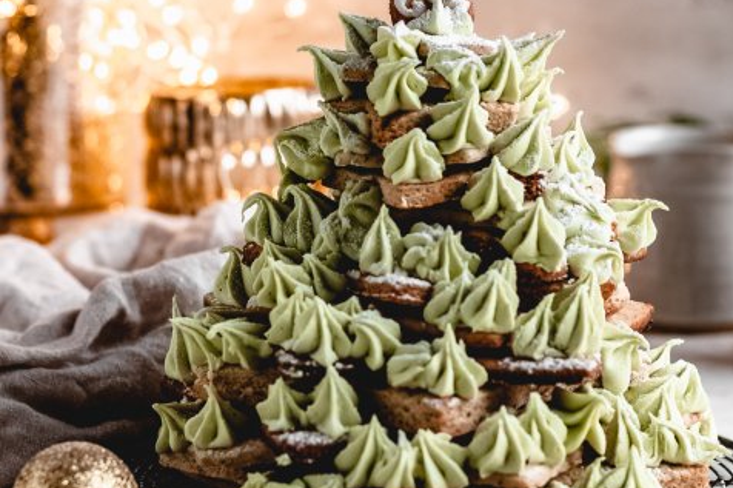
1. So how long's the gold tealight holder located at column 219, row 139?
10.6 cm
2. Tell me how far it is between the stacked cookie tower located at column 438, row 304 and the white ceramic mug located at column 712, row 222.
40.9 cm
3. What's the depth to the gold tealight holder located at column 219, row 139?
125.7 cm
